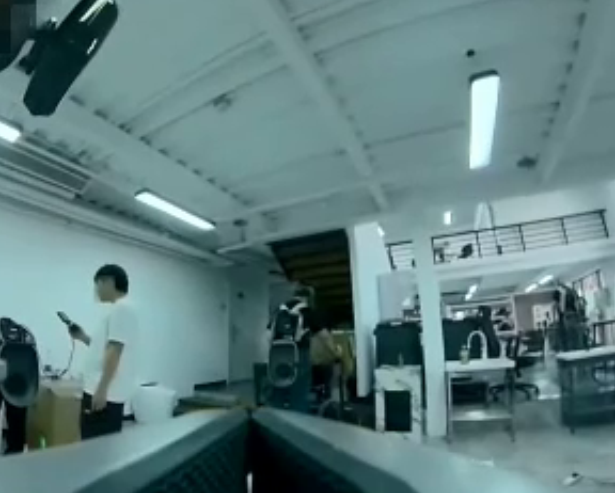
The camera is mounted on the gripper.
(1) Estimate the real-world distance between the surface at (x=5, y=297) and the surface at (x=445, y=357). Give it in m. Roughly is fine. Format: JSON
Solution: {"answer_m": 5.0}
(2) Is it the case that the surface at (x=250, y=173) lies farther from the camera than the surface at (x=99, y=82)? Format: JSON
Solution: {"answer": true}
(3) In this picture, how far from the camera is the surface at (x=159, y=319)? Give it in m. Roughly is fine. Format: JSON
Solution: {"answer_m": 4.5}
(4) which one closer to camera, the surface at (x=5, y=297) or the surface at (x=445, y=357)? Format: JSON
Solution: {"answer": "surface at (x=5, y=297)"}
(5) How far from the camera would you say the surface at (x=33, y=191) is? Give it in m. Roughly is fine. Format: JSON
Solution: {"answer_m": 2.6}
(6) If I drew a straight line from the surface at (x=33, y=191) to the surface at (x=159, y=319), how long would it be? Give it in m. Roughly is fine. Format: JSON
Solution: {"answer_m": 2.6}
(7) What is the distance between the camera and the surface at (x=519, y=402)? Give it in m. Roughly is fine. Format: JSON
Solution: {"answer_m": 3.3}
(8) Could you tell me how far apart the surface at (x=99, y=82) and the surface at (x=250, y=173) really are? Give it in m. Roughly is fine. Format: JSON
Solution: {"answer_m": 1.9}
